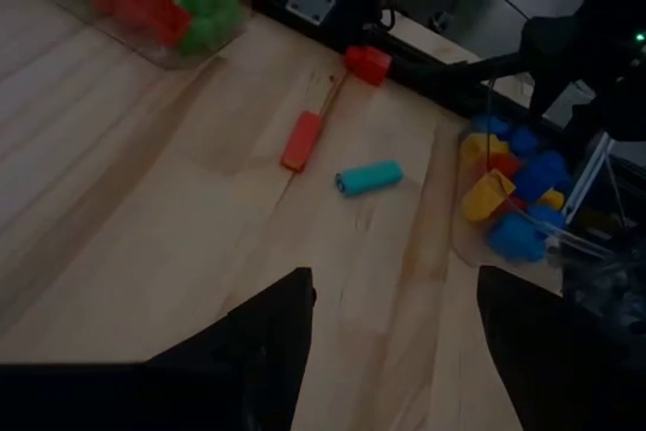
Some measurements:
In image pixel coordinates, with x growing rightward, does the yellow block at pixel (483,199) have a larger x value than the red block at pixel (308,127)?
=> Yes.
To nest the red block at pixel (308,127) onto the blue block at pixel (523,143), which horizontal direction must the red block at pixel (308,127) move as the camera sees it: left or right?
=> Right.
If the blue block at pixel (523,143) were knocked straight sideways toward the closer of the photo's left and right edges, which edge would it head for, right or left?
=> Right.
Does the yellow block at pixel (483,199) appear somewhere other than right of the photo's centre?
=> No.
